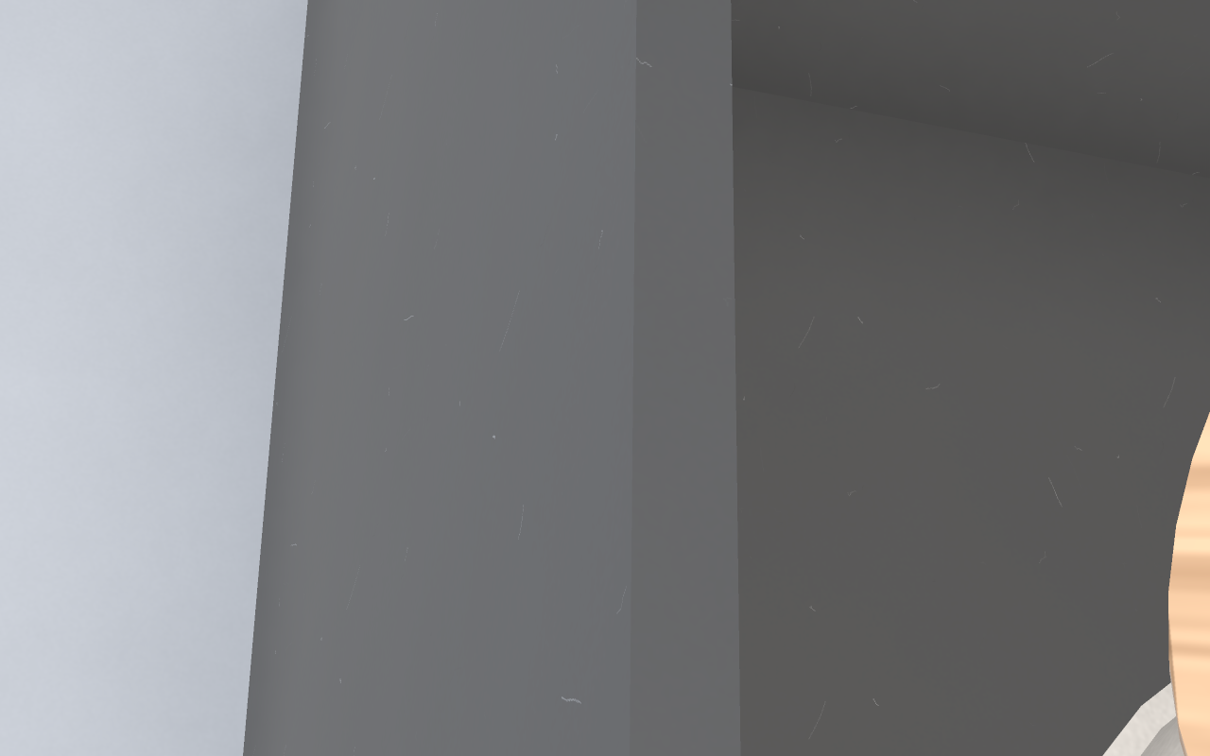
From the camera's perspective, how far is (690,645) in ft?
0.521

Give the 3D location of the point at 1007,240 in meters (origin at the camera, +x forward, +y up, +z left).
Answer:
(0.397, 0.023, -0.066)

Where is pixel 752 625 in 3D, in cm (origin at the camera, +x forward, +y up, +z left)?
(35.2, -3.6, -2.2)

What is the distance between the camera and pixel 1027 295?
0.394 meters

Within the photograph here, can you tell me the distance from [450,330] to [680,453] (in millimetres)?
69

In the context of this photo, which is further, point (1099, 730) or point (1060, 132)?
point (1060, 132)

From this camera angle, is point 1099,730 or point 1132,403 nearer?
point 1099,730

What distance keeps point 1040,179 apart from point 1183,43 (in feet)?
0.117

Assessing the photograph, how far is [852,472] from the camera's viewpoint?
0.368 metres

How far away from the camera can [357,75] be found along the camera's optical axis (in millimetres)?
315

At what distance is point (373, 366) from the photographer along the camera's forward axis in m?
0.269

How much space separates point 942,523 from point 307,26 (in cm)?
12.5

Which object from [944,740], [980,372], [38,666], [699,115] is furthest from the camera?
[980,372]

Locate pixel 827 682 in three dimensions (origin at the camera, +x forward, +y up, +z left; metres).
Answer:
(0.351, -0.045, -0.033)

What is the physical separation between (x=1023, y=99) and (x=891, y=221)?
30 mm

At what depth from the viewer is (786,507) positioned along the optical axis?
0.362m

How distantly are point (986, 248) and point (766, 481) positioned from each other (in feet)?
0.205

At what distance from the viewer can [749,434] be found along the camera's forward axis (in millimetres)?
366

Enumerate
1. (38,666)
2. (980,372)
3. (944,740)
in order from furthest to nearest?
(980,372) → (944,740) → (38,666)

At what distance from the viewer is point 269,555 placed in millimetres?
327

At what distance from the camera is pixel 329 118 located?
1.100 feet

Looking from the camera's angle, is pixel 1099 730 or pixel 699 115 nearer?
pixel 699 115

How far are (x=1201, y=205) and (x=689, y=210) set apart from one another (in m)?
0.259
